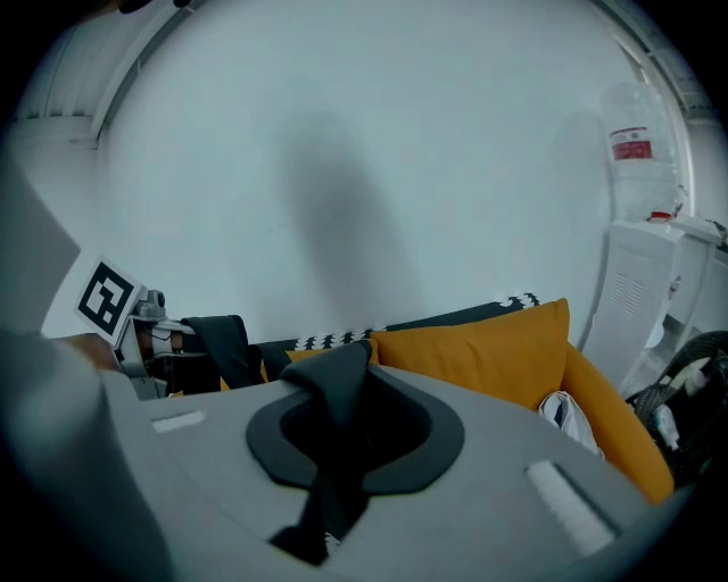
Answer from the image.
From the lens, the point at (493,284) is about 44.1 cm away.
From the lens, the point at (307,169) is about 38.6 cm away.
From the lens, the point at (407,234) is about 42.3 cm away.
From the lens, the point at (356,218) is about 42.3 cm away.
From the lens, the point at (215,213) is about 44.8 cm away.
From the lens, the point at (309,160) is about 37.7 cm away.
